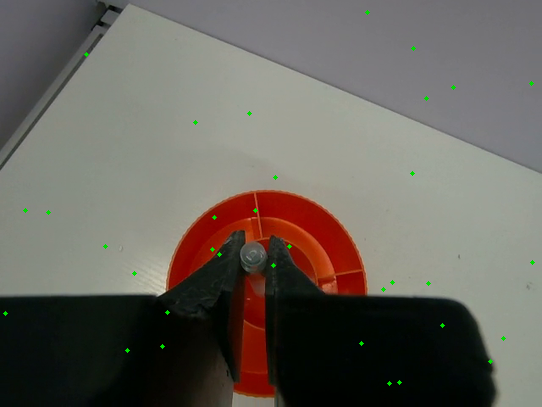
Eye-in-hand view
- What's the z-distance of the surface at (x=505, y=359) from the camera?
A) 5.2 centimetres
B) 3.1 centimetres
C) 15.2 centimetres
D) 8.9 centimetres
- B
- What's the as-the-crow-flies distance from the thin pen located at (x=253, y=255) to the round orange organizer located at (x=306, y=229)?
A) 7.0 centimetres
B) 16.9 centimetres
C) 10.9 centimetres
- B
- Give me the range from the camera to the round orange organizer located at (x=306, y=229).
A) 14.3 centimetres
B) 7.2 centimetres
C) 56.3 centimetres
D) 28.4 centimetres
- D
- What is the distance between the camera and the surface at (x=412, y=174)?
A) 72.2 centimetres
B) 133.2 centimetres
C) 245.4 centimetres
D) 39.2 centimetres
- D
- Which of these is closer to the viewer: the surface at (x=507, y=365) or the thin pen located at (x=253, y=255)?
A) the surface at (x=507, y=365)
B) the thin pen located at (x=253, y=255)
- A
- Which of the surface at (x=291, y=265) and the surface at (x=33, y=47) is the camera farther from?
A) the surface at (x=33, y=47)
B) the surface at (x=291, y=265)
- A
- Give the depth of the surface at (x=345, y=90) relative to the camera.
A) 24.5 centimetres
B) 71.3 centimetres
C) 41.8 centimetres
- C
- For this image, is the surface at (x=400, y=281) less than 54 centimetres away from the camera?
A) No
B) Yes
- B
